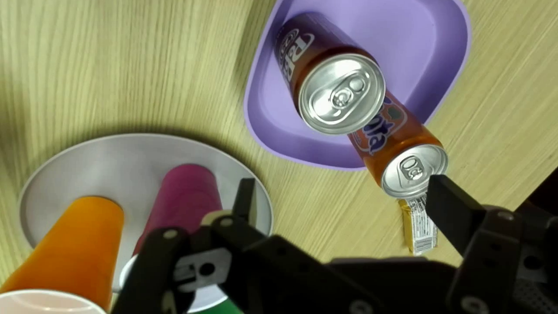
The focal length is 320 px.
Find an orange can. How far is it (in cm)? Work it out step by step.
Location: (403, 155)
Edge pixels: (372, 175), (422, 124)
Size in the image = √((422 - 372)² + (175 - 124)²) = 71 px
True size ≈ 5.4 cm
Depth = focal length × true size / size in the image = 320 × 5.4 / 71 = 24.3 cm
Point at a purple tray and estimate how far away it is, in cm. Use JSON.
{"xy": [413, 32], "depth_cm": 28.8}
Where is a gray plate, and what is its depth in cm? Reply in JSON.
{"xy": [115, 166], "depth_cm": 31.7}
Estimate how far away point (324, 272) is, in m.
0.080
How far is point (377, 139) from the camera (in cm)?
24.9
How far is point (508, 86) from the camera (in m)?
0.346
